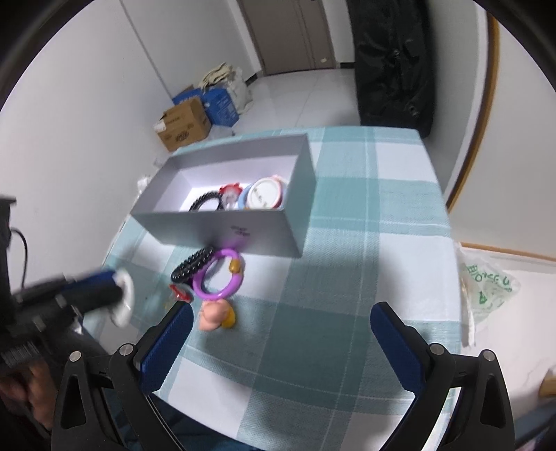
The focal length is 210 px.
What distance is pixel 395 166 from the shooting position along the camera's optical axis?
0.21m

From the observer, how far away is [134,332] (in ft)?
0.58

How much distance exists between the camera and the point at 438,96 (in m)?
0.26

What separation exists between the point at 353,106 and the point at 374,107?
3.225ft

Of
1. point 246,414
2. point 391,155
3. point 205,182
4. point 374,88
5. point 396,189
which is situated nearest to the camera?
point 246,414

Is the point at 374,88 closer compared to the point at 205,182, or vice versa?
the point at 205,182

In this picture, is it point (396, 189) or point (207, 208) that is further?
point (207, 208)

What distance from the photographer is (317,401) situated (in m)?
0.12

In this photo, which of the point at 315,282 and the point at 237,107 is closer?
the point at 315,282

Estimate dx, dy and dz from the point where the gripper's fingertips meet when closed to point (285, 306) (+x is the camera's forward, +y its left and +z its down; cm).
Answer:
(3.3, -0.1, 1.5)

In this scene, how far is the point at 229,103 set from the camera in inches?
46.55

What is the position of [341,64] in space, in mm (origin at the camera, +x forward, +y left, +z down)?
(1639, -619, -1873)

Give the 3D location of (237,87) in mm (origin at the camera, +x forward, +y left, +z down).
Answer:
(1227, 324, -1098)

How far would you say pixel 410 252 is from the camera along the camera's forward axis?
156mm

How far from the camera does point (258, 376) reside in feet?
0.44

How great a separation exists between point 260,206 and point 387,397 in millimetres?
206

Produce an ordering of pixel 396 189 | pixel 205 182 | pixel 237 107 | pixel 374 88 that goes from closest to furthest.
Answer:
pixel 396 189, pixel 205 182, pixel 374 88, pixel 237 107

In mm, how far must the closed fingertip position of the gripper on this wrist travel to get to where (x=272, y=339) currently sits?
44

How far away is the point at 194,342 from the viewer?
16.0cm

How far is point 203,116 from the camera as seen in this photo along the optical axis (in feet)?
3.30

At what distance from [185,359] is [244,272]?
3.86 inches

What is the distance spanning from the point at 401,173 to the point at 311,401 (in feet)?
0.77

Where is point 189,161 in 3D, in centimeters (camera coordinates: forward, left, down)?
(23.7, 11.8, -10.0)

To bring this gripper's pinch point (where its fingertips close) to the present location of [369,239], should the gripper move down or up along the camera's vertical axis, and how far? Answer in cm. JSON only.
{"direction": "up", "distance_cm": 3.7}

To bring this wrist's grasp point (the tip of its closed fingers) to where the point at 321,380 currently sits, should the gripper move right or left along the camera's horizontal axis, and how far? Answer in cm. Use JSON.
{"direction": "right", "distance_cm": 2.5}

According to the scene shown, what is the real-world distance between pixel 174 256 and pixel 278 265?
12.5 cm

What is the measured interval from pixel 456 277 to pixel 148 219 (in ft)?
0.95
